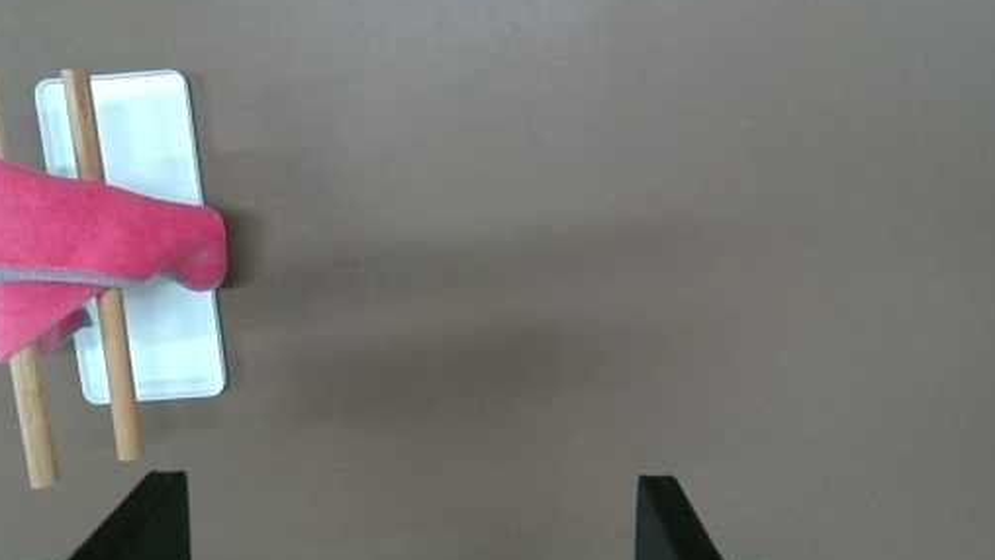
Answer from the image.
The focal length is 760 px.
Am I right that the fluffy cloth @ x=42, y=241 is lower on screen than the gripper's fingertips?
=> No.
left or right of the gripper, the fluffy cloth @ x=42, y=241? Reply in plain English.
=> Measured against the claw, the fluffy cloth lies left.
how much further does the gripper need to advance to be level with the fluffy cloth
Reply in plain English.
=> Counting only the direction the gripper points, the fluffy cloth is ahead of the jaw tips by 25.2 centimeters.
